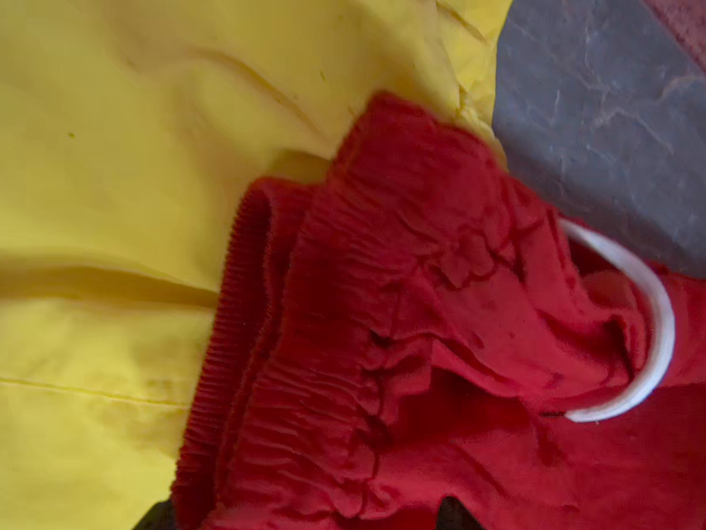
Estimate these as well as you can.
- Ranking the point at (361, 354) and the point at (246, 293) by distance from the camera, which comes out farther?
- the point at (246, 293)
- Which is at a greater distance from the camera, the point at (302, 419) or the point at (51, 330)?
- the point at (51, 330)
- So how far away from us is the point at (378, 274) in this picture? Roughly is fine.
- approx. 129 millimetres
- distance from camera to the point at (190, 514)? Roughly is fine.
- approx. 115 millimetres
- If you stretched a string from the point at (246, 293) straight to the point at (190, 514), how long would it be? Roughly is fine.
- approx. 72 millimetres
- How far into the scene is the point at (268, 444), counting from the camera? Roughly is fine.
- approx. 109 millimetres
